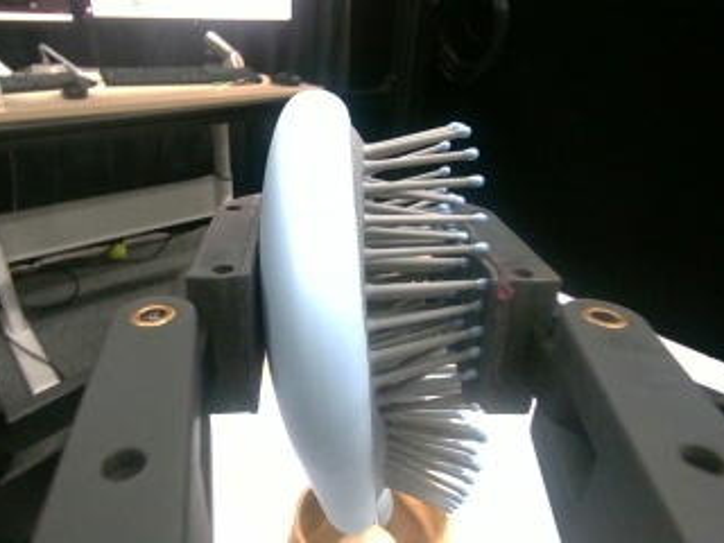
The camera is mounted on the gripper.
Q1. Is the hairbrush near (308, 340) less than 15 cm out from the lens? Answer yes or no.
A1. yes

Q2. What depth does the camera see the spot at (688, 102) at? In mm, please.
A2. ~1036 mm

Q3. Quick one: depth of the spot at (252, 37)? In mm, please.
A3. ~1739 mm

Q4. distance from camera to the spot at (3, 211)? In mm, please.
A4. ~1382 mm

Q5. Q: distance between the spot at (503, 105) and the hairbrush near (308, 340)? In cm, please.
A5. ~141.6 cm

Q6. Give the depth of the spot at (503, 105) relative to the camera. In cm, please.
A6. ~135.9 cm

